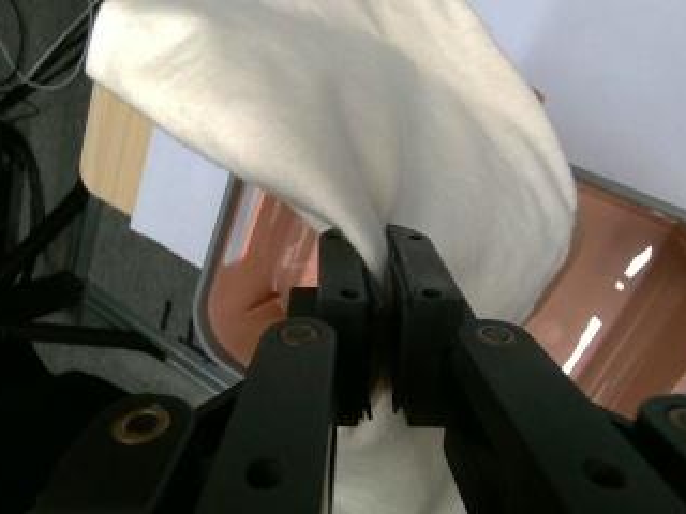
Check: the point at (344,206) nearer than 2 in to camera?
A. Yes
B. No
B.

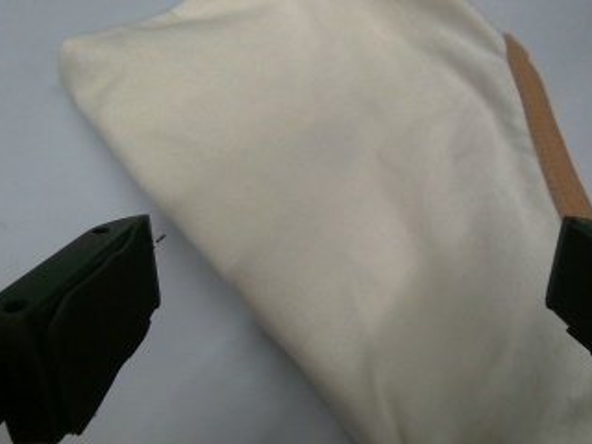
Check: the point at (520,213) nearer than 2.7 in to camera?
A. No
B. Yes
A.

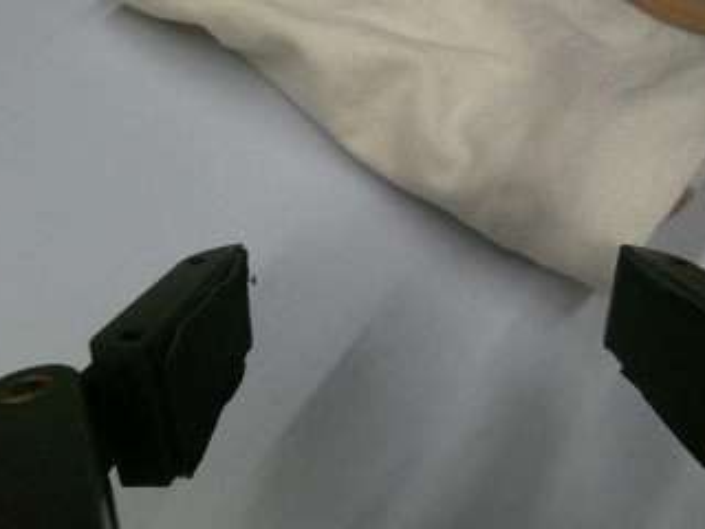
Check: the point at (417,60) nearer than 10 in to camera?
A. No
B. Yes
B.

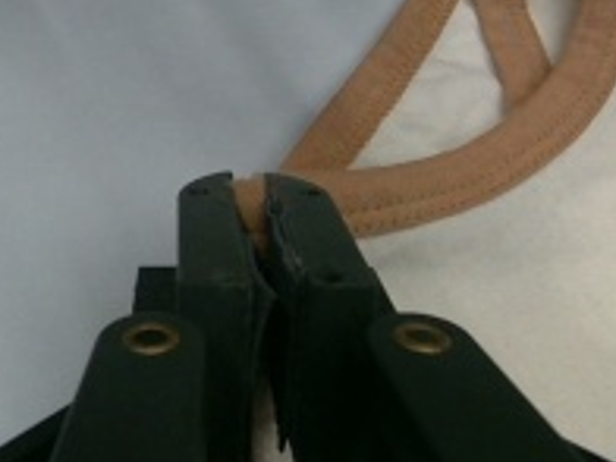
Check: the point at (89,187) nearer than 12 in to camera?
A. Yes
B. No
A.

